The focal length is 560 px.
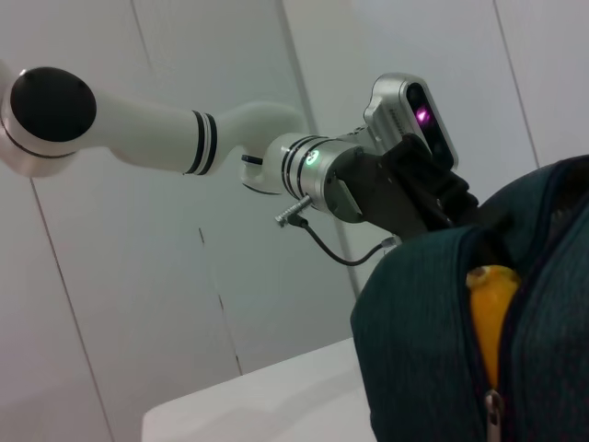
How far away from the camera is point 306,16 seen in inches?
47.16

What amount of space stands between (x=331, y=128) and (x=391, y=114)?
792 millimetres

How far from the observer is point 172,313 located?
1387 mm

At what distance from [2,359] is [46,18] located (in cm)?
83.5

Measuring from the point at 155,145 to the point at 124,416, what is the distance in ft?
3.613

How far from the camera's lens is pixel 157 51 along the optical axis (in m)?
1.405

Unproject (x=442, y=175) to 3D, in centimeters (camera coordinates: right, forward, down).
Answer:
(8.1, 32.2, -2.7)

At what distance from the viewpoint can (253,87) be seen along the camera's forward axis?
4.654 ft

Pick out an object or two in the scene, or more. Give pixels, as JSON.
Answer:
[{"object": "banana", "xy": [488, 314]}]

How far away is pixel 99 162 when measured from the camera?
54.62 inches

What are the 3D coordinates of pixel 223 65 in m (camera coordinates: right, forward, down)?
(-0.197, 1.417, -0.397)

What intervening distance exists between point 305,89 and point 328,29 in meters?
0.216

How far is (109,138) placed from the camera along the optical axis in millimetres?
438

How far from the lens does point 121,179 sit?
1.391 meters

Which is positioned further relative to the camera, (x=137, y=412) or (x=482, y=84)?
(x=137, y=412)

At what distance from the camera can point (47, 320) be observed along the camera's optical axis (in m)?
1.360

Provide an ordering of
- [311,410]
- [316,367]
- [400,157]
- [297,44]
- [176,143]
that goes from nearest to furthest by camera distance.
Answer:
[400,157] < [176,143] < [311,410] < [316,367] < [297,44]

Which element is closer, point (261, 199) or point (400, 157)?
point (400, 157)
